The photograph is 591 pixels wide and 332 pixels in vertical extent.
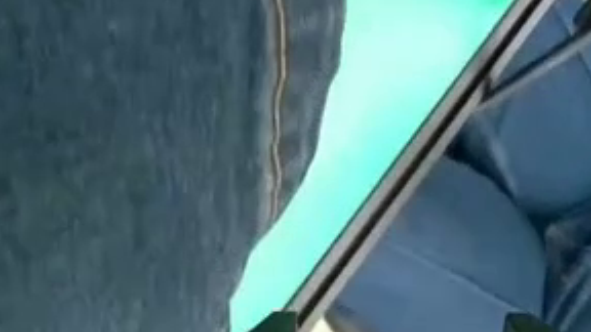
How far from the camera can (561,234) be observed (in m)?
0.737

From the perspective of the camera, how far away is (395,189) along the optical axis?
9.59 inches

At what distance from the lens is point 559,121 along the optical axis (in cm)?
68.9

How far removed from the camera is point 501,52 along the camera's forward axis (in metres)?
0.254

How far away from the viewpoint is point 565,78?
66.9cm

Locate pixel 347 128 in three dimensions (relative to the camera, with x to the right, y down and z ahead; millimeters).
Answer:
(17, -12, 214)

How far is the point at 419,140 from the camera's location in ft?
0.789

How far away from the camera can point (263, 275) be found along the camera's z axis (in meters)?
0.216

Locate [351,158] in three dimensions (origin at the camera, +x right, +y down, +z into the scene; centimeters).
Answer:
(1.9, -0.2, 22.2)

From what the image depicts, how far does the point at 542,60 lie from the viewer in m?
0.256

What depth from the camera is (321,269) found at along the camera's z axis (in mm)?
232
